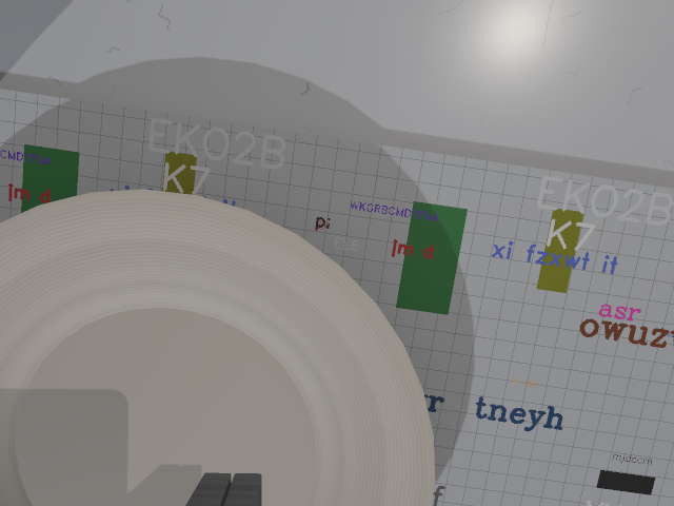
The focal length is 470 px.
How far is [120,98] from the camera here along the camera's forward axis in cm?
18.7

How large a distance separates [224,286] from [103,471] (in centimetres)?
10.1

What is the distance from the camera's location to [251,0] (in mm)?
181

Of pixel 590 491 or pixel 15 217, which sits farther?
pixel 590 491

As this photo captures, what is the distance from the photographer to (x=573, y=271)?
0.632 feet

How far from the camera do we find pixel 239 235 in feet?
0.575

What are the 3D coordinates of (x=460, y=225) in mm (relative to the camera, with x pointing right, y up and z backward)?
(50, 11, -190)

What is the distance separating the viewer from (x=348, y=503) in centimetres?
19.8

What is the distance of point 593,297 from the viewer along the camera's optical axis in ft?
0.637

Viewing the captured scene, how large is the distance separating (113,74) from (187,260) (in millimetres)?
80

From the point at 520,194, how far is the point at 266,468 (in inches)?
6.17

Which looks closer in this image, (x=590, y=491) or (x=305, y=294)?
(x=305, y=294)

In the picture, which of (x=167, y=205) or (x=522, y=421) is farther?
(x=522, y=421)

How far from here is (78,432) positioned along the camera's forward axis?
20.0 centimetres

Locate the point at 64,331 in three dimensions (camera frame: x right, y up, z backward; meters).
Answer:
(-0.112, -0.032, -0.193)

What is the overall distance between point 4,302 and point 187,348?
7.2cm

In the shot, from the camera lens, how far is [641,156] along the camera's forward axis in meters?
0.189
